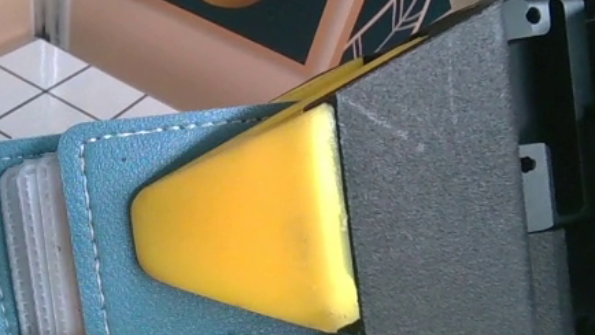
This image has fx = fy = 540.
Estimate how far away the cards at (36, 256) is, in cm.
10.0
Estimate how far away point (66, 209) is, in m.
0.094
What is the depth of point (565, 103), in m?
0.095
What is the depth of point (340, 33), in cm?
67.6
